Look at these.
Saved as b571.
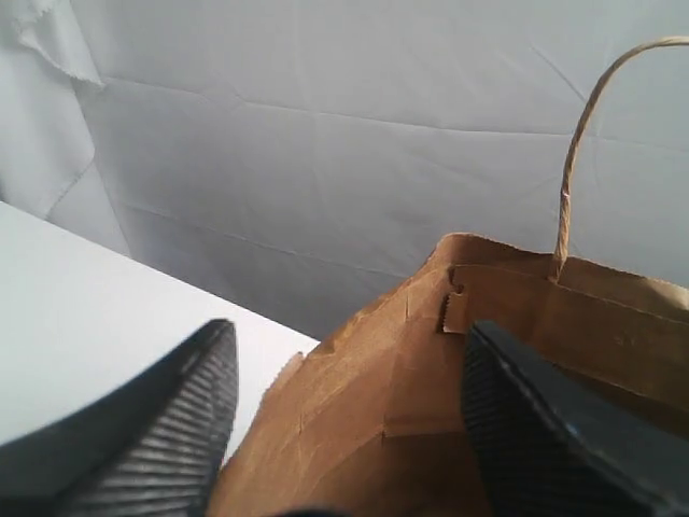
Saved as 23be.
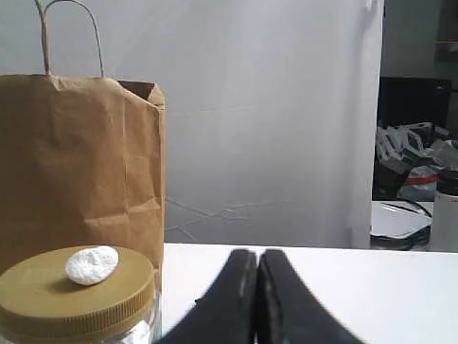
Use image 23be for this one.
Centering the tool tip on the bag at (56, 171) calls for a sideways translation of 174 millimeters to the left.
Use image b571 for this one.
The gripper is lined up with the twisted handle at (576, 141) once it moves 99 millimeters to the right and 32 millimeters up.
